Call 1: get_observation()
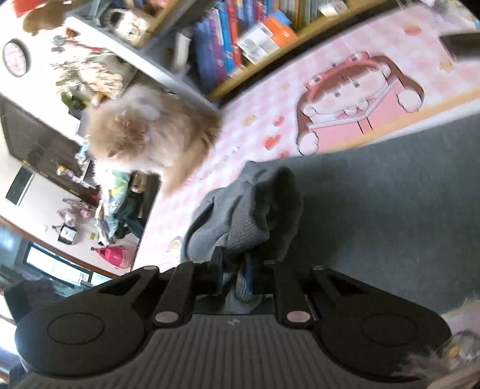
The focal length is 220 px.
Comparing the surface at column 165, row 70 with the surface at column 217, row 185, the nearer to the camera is the surface at column 217, row 185.
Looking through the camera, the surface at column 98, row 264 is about 238.4 cm away.
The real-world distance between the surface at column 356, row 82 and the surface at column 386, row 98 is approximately 7.3 cm.
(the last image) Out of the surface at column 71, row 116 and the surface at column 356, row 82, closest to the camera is the surface at column 356, row 82.
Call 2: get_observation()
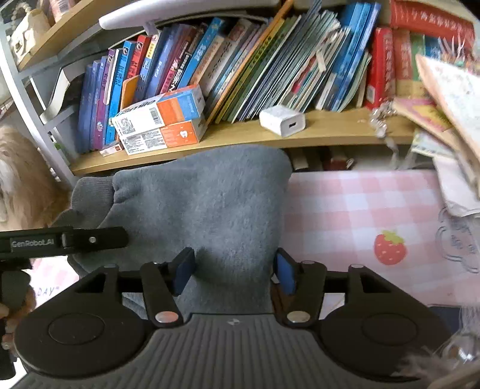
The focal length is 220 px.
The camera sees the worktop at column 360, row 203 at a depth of 22.5 cm.
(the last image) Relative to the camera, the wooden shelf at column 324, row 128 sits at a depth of 28.2 cm.
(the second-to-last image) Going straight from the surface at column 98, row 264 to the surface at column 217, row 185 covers 269.8 cm.
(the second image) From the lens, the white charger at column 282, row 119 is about 27.2 cm away.
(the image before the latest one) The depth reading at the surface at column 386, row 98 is 22.1 cm.
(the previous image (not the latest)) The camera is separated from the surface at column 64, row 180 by 226.9 cm.
